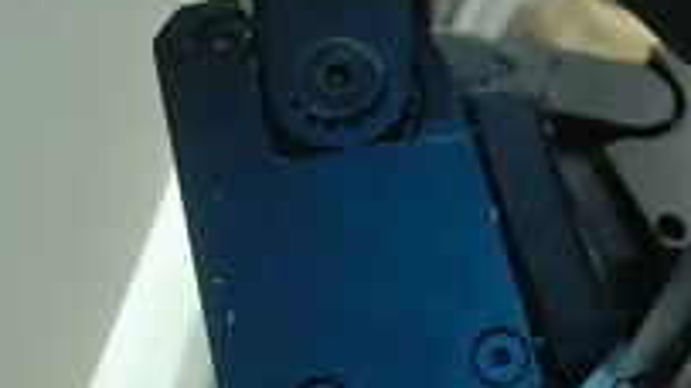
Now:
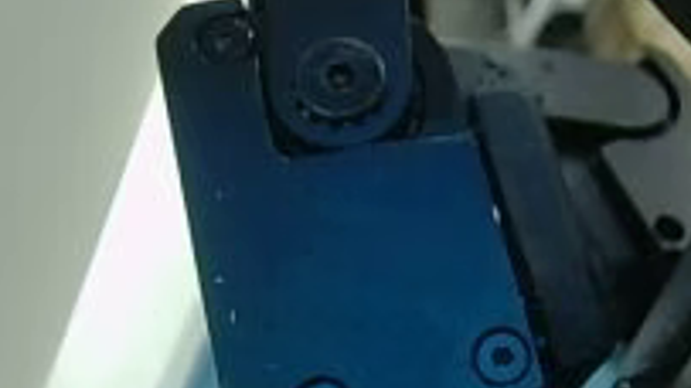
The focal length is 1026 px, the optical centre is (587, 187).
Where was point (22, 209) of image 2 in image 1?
[90, 191]
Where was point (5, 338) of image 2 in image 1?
[64, 326]
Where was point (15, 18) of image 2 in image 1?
out of view
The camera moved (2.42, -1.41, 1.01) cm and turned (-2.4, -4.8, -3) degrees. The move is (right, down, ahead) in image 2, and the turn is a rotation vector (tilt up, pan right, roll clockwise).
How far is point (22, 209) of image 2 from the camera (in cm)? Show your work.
Same point in image 1: (90, 191)
Lens distortion: small
Without the rotation = (90, 191) rotated by (2.4, 4.8, 3) degrees = (193, 126)
Shift in x = 193 - 22 = 171 px
Pixels from centre = 193 - 587 = -394 px
Depth = (focal length * move right - pixels from centre * move ahead) / shift = (1026 * 2.42 - (-394) * 1.01) / 171 = (2482.92 - (-397.94)) / 171 = 2880.86 / 171 = 16.8 cm
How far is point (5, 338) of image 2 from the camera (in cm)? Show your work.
Same point in image 1: (64, 326)
Lens distortion: small
Without the rotation = (64, 326) rotated by (2.4, 4.8, 3) degrees = (165, 254)
Shift in x = 165 - 5 = 160 px
Pixels from centre = 165 - 587 = -422 px
Depth = (focal length * move right - pixels from centre * move ahead) / shift = (1026 * 2.42 - (-422) * 1.01) / 160 = (2482.92 - (-426.22)) / 160 = 2909.14 / 160 = 18.2 cm
